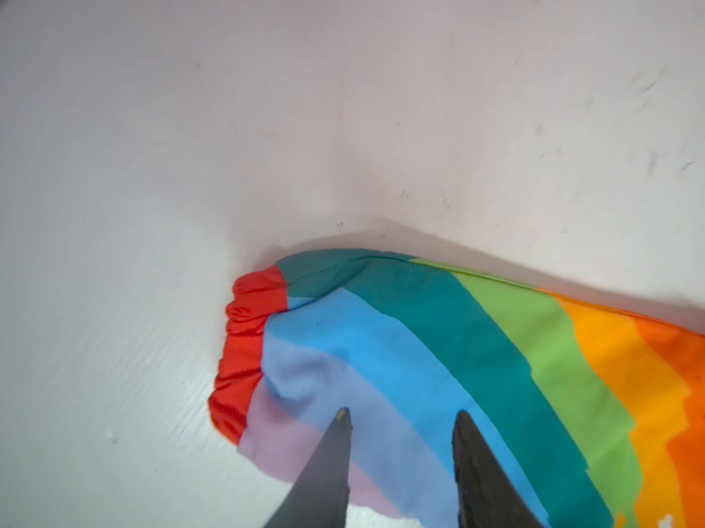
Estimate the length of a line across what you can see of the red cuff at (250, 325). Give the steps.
Actual size: about 7.7 cm
Edges: (215, 427), (271, 266)
Apparent size = sqrt((271 - 215)^2 + (427 - 266)^2) = 170 px
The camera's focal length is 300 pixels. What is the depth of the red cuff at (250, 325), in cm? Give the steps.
Distance from the camera = focal length * actual size / apparent size = 300 * 7.7 / 170 = 13.6 cm
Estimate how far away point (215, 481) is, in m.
0.15
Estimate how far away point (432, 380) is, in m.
0.16
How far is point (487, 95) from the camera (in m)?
0.17
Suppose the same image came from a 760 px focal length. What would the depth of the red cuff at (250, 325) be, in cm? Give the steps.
Distance from the camera = focal length * actual size / apparent size = 760 * 7.7 / 170 = 34.4 cm
